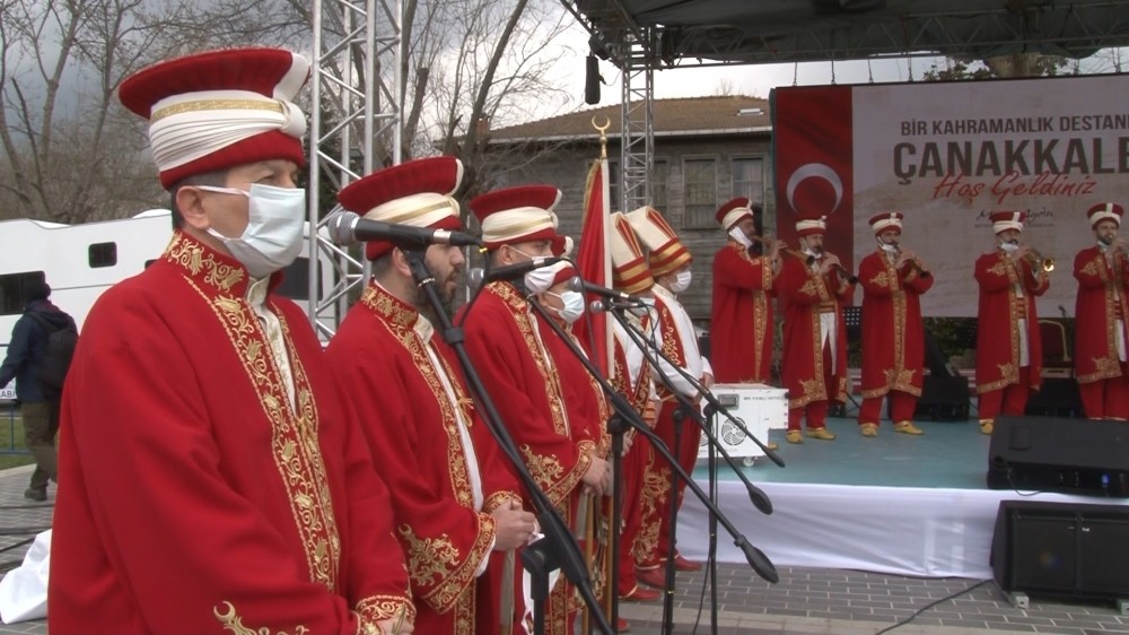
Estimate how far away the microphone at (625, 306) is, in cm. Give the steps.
Opposite edges: (590, 305), (650, 309)
Real span across the view ≈ 24.4 cm
Apparent span = √((650 − 590)² + (309 − 305)²) = 60 px
Focal length ≈ 1010 px
Distance = focal length × real span ÷ apparent span = 1010 × 24.4 ÷ 60 = 410.7 cm
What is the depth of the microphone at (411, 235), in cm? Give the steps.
Opposite edges: (327, 229), (475, 236)
Real span across the view ≈ 36.5 cm
Apparent span = √((475 − 327)² + (236 − 229)²) = 148 px
Distance = focal length × real span ÷ apparent span = 1010 × 36.5 ÷ 148 = 249.1 cm
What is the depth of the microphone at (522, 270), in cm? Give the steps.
Opposite edges: (482, 276), (564, 259)
Real span across the view ≈ 23.9 cm
Apparent span = √((564 − 482)² + (276 − 259)²) = 84 px
Distance = focal length × real span ÷ apparent span = 1010 × 23.9 ÷ 84 = 287.4 cm
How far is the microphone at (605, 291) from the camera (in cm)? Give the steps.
Opposite edges: (570, 281), (633, 303)
Real span across the view ≈ 25.7 cm
Apparent span = √((633 − 570)² + (303 − 281)²) = 67 px
Distance = focal length × real span ÷ apparent span = 1010 × 25.7 ÷ 67 = 387.4 cm
